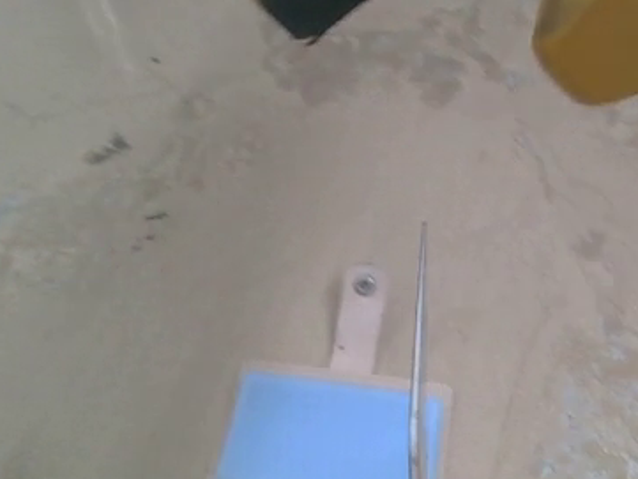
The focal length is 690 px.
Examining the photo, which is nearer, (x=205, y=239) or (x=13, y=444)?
(x=13, y=444)

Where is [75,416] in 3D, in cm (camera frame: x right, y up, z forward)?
(-11.6, -8.5, 34.1)

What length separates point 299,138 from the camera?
0.462 meters

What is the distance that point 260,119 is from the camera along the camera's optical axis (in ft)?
1.573

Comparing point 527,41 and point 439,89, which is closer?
point 439,89

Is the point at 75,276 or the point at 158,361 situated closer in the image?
the point at 158,361

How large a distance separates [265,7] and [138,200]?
31.6 centimetres

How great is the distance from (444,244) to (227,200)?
0.444 feet

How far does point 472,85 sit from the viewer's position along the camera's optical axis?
0.483 metres

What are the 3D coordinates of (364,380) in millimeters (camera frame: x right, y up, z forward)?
(23, -69, 333)

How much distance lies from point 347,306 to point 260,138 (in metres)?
0.161

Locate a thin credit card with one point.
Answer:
(419,379)

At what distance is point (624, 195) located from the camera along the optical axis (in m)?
0.400

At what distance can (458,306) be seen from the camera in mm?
359

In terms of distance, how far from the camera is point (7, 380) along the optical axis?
359mm

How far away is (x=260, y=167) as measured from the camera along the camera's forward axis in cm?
44.8

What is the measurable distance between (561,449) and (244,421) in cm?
14.8

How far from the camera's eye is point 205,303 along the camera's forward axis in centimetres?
37.9
